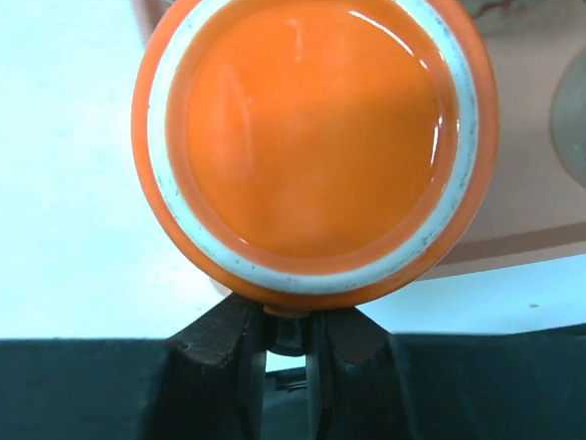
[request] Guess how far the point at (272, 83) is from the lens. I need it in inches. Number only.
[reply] 3.5
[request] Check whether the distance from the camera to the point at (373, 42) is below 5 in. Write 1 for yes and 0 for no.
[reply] 1
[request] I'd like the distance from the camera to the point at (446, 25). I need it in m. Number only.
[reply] 0.082
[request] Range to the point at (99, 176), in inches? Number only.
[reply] 10.2
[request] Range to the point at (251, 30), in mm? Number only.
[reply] 89
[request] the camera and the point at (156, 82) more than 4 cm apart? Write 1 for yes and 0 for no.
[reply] 1
